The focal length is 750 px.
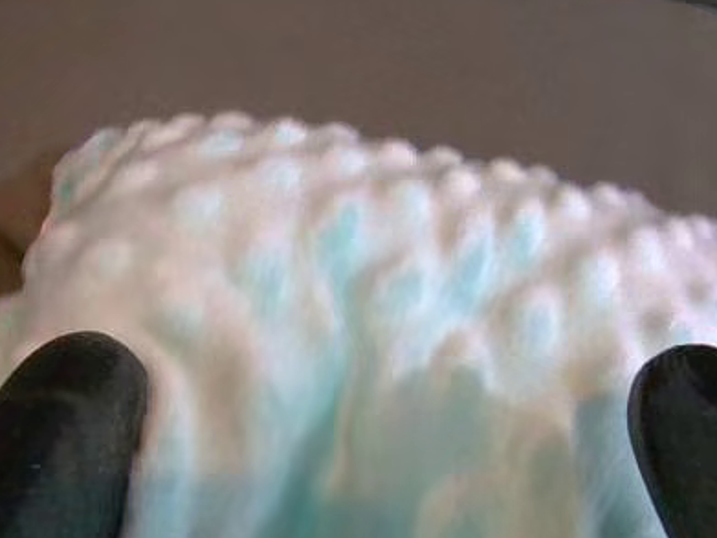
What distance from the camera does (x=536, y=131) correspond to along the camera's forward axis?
1.042 feet

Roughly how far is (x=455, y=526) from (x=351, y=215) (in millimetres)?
61

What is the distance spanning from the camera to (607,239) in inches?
6.09

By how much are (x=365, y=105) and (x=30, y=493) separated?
0.807 feet

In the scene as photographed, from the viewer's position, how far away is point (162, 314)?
11.6 centimetres

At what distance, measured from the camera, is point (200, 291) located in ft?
0.392

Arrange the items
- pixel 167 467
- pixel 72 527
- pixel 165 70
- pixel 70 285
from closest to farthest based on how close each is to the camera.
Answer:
pixel 72 527, pixel 167 467, pixel 70 285, pixel 165 70

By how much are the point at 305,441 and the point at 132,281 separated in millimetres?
39

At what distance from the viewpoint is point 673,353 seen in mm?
97

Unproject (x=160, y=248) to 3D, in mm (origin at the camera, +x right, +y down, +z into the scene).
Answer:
(-33, -3, 125)

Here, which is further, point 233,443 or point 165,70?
point 165,70

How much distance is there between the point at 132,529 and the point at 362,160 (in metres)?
0.101

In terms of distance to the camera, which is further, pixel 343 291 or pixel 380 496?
pixel 343 291

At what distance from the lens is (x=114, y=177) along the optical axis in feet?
0.538

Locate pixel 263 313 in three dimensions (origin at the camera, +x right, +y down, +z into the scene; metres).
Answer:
(-0.015, 0.007, 0.120)

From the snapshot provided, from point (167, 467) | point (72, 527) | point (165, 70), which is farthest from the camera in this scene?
point (165, 70)

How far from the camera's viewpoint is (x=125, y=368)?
0.096 metres

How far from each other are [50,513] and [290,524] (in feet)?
0.123

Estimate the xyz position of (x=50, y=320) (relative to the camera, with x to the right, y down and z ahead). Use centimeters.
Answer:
(-5.0, 0.8, 12.0)

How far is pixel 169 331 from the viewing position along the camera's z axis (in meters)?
0.114

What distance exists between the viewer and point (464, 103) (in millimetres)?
314

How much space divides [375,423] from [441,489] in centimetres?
1.5
